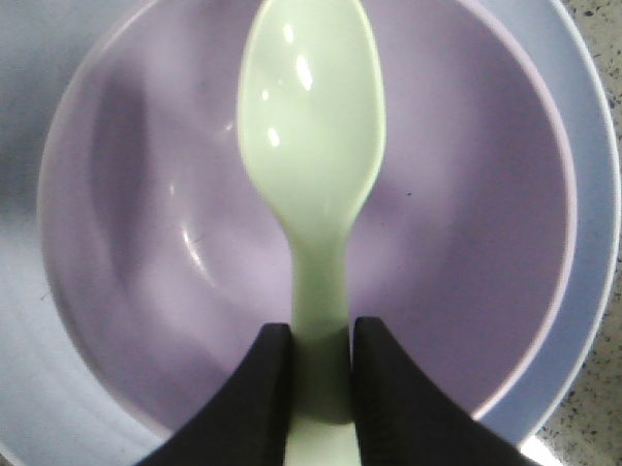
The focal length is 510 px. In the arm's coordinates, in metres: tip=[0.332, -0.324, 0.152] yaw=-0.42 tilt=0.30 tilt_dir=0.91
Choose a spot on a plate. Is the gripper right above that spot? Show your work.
Plate: at (49, 376)
Where the gripper would land: (320, 352)
Gap right in the image ≈ -0.083 m
Gap up in the image ≈ -0.024 m
Image right, in the arm's axes = (cos(yaw), sin(yaw)) = (cos(-0.42), sin(-0.42)) = (0.913, -0.408)
Image up, in the arm's axes = (-sin(yaw), cos(yaw)) = (0.408, 0.913)
Move = gap right · image right + gap up · image up = -0.083 · (0.913, -0.408) + (-0.024) · (0.408, 0.913) = (-0.086, 0.012) m
Goal = tip + move = (0.332, -0.324) + (-0.086, 0.012) = (0.246, -0.312) m
Distance to move = √((-0.086)² + 0.012²) = 0.087 m
Lined up (within 0.02 m)? 0.087 ≥ 0.02, so no
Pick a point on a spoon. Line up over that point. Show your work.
Spoon: at (311, 109)
Where the gripper would land: (320, 352)
Gap right in the image ≈ -0.002 m
Gap up in the image ≈ 0.057 m
Image right, in the arm's axes = (cos(yaw), sin(yaw)) = (cos(-0.42), sin(-0.42)) = (0.913, -0.408)
Image up, in the arm's axes = (-sin(yaw), cos(yaw)) = (0.408, 0.913)
Move = gap right · image right + gap up · image up = -0.002 · (0.913, -0.408) + 0.057 · (0.408, 0.913) = (0.021, 0.053) m
Goal = tip + move = (0.332, -0.324) + (0.021, 0.053) = (0.353, -0.271) m
Distance to move = √(0.021² + 0.053²) = 0.057 m
Lined up to begin with (within 0.02 m)? 0.057 ≥ 0.02, so no
